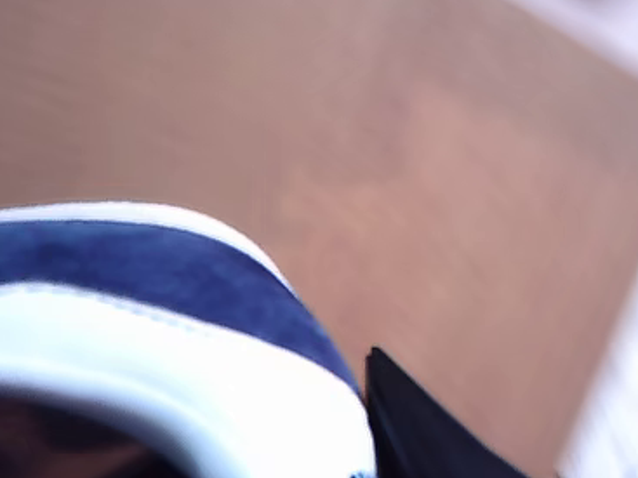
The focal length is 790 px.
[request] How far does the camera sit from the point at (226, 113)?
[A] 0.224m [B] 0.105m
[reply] A
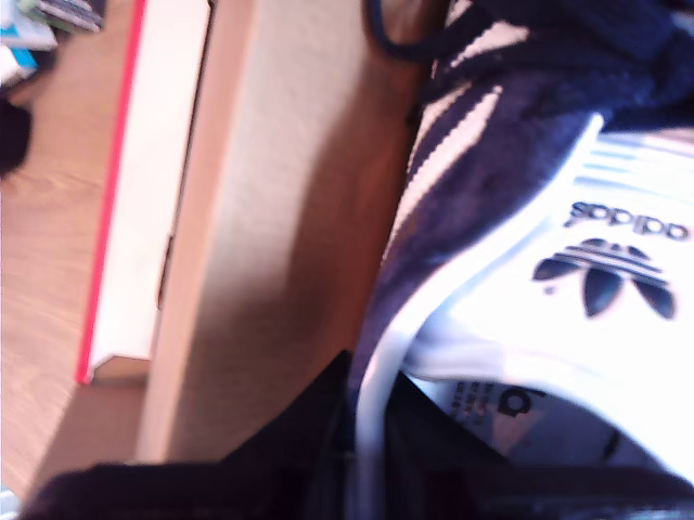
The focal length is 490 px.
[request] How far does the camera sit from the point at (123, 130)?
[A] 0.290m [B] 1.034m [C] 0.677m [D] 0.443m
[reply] A
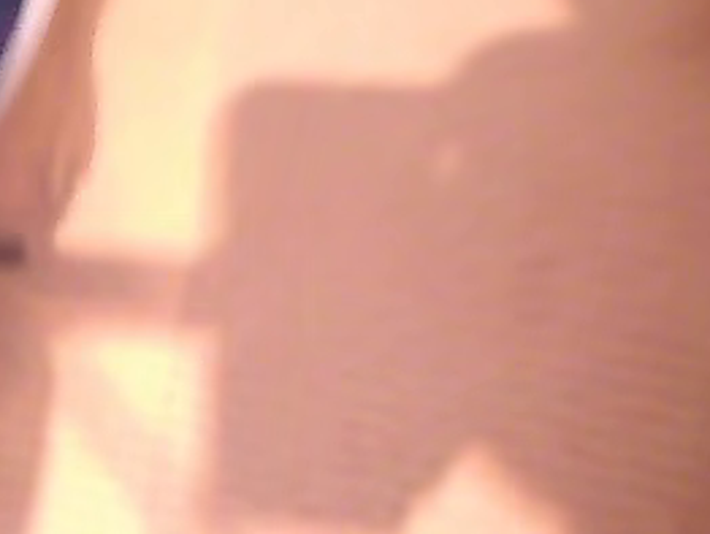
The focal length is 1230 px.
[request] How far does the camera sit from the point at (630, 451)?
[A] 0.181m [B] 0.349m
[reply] A
